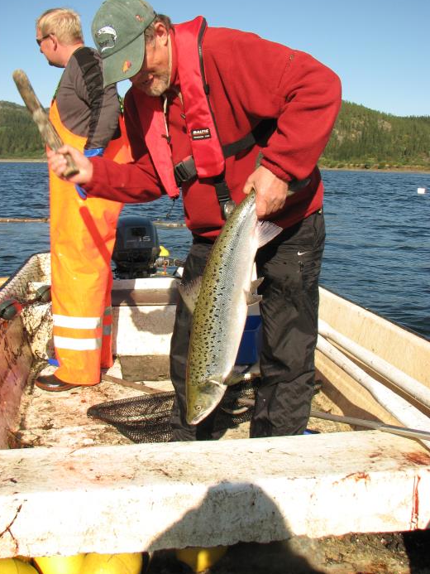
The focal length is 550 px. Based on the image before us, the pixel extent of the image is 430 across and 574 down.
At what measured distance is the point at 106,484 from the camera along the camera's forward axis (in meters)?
2.30

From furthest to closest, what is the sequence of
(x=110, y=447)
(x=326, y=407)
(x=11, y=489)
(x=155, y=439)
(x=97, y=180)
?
(x=326, y=407) > (x=155, y=439) > (x=97, y=180) > (x=110, y=447) > (x=11, y=489)

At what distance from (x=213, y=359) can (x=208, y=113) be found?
1299mm

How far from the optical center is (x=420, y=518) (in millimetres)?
2460

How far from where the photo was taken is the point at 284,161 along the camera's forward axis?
2636mm

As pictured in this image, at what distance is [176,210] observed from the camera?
28.6m

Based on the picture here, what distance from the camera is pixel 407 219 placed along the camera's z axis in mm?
26850

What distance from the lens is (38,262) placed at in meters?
6.58

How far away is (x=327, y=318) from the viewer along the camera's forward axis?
18.3 ft

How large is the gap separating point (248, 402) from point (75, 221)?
197cm

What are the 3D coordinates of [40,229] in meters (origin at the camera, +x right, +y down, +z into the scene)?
(-6.57, -2.14, 20.58)

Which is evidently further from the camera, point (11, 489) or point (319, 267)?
point (319, 267)

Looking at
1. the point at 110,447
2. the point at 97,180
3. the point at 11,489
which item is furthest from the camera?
the point at 97,180

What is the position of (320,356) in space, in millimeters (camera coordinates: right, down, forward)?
(998, 657, 5160)

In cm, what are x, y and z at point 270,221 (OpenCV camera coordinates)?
(31, -36, 305)

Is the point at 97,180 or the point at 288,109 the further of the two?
the point at 97,180

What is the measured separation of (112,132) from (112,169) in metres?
1.14

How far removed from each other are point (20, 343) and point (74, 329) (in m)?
0.82

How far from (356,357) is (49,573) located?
8.36 feet

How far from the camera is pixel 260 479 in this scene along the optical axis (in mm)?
2356

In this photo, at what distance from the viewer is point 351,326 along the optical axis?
517cm

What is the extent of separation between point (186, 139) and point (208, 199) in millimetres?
371

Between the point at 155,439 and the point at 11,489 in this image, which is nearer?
the point at 11,489
